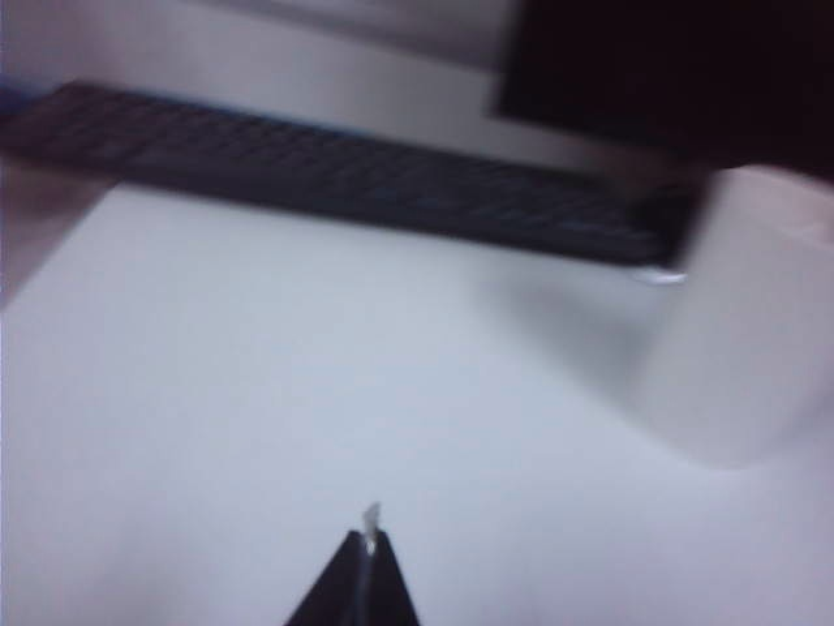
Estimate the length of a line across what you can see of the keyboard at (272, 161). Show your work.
True size ≈ 43.3 cm
Endpoints: (19, 114), (657, 235)
Size in the image = √((657 − 19)² + (235 − 114)²) = 649 px
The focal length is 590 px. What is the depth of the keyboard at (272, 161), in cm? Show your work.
Distance = focal length × true size ÷ size in the image = 590 × 43.3 ÷ 649 = 39.4 cm
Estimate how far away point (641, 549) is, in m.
0.23
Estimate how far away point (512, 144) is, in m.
0.60
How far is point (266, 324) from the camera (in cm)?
28.7
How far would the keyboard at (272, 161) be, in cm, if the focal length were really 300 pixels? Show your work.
Distance = focal length × true size ÷ size in the image = 300 × 43.3 ÷ 649 = 20.0 cm
